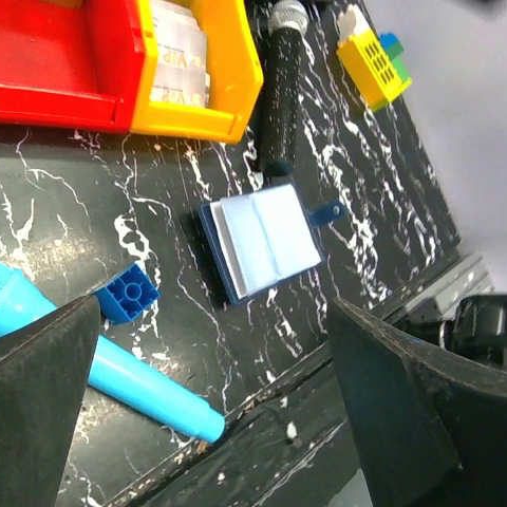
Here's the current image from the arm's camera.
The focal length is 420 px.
the yellow bin seen at x=232, y=63 from gripper fingertips ... 33.5 cm.
the red bin seen at x=45, y=63 left-right offset ... 14.5 cm to the left.
